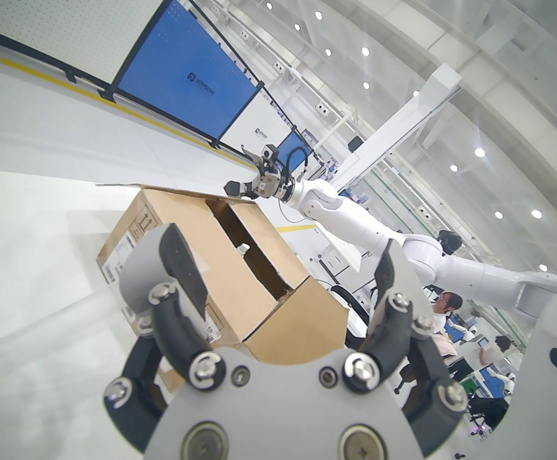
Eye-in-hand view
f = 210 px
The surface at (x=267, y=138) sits 3.80m from the camera.
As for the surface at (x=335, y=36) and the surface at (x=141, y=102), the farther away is the surface at (x=335, y=36).
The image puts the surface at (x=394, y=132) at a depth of 4.36m.
